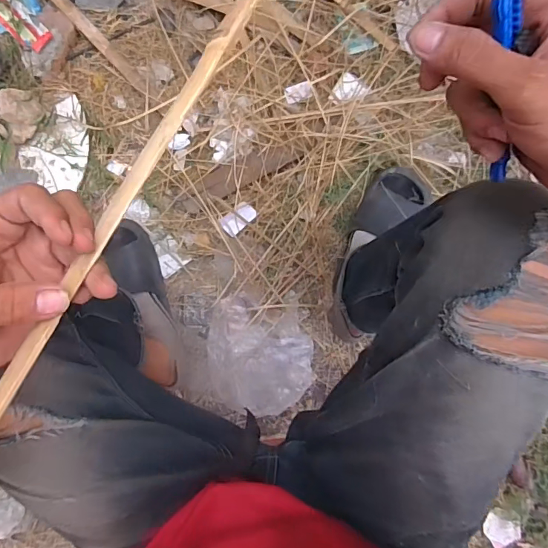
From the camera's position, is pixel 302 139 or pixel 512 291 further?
pixel 302 139

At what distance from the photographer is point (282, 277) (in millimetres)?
825

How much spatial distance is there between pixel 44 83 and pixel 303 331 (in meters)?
0.68

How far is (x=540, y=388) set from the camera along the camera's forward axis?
1.097 ft

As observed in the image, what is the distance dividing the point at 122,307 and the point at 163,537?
11.34 inches

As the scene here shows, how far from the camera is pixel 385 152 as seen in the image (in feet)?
2.71

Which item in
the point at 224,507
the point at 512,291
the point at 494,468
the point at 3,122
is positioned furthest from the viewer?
the point at 3,122

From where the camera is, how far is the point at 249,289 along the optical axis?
0.81m

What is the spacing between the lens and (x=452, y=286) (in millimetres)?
326

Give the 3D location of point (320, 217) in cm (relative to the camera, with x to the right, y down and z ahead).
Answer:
(8.4, -10.9, 82.7)

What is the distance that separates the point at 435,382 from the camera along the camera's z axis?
1.170ft

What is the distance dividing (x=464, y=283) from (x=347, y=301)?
37.3 cm

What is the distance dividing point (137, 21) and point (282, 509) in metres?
0.85

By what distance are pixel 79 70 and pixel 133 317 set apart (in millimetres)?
506

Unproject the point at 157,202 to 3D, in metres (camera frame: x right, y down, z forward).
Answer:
(-0.226, -0.141, 0.810)

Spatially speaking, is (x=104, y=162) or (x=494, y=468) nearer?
(x=494, y=468)

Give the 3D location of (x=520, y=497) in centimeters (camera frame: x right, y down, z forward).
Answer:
(42.0, 38.3, 83.8)

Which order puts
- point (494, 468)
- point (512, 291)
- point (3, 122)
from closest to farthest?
point (512, 291) < point (494, 468) < point (3, 122)

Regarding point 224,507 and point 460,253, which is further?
point 224,507

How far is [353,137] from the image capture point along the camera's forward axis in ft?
2.64

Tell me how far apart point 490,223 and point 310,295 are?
0.54 meters

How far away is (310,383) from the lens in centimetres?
84.5

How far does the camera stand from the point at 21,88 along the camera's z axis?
2.439 feet
